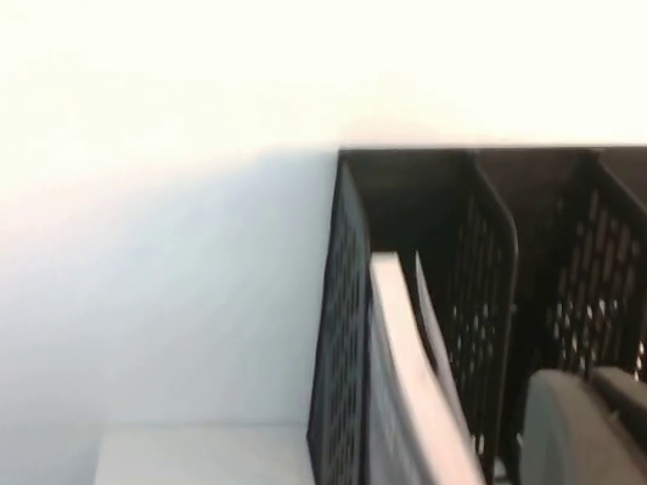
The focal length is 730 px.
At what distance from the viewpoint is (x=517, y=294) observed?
59.9cm

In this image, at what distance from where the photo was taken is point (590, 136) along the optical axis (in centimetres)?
54.7

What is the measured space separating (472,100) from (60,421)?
425 millimetres

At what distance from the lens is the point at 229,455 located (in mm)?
622

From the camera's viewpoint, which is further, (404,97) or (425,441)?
(404,97)

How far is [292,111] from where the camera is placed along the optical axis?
50.2cm

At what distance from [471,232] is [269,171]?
0.148 meters

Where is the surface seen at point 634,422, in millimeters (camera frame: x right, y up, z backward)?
(39, -23, -95)

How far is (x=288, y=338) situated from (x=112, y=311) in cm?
14.4

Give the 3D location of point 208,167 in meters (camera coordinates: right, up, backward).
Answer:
(-0.081, 0.053, -0.515)

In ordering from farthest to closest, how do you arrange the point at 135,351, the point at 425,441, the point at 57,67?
the point at 135,351, the point at 57,67, the point at 425,441

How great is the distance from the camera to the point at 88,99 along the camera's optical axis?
476mm

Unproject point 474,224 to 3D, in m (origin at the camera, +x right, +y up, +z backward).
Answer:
(0.103, 0.012, -0.504)

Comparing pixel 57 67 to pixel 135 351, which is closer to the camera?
pixel 57 67

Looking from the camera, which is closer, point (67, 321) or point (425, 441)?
point (425, 441)

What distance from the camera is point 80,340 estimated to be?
22.81 inches

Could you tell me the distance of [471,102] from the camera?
51.9 centimetres

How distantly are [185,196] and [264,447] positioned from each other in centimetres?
24.1

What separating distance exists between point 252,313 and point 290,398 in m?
0.101

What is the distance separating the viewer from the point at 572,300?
1.887ft

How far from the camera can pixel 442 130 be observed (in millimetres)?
527

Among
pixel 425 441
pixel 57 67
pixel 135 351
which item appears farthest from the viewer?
pixel 135 351

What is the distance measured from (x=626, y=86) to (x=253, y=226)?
11.16 inches
